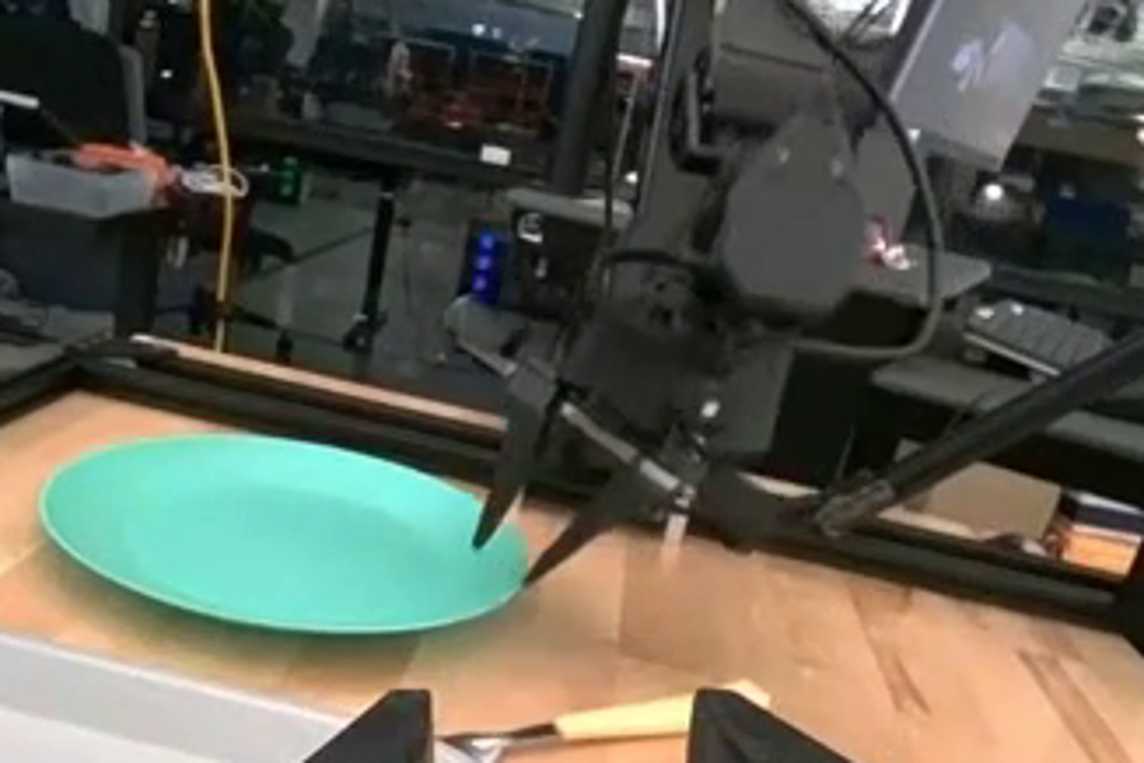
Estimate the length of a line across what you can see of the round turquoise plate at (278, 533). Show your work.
Real span ≈ 25.5 cm
Opposite edges: (46, 487), (520, 582)
Span in the image = √((520 - 46)² + (582 - 487)²) = 483 px
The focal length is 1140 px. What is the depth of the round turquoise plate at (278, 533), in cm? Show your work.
Depth = focal length · real span / span in the image = 1140 · 25.5 / 483 = 60.2 cm
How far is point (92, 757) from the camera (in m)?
0.41
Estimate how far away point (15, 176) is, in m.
1.99
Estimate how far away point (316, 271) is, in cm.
387.7
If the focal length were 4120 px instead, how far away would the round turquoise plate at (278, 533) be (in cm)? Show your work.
Depth = focal length · real span / span in the image = 4120 · 25.5 / 483 = 217.5 cm
